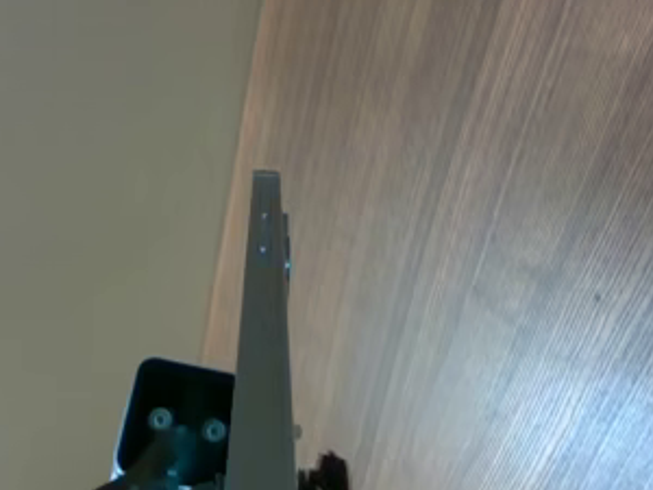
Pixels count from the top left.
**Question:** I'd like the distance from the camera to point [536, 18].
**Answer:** 17.1 in

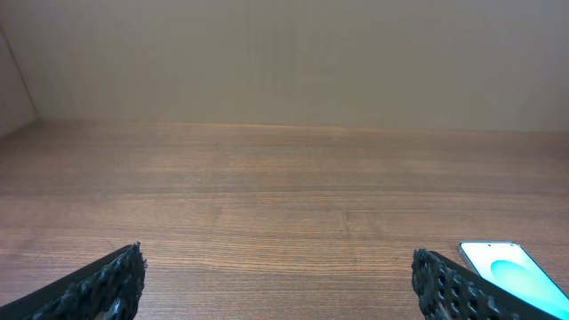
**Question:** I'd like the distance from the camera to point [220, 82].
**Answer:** 23.0 in

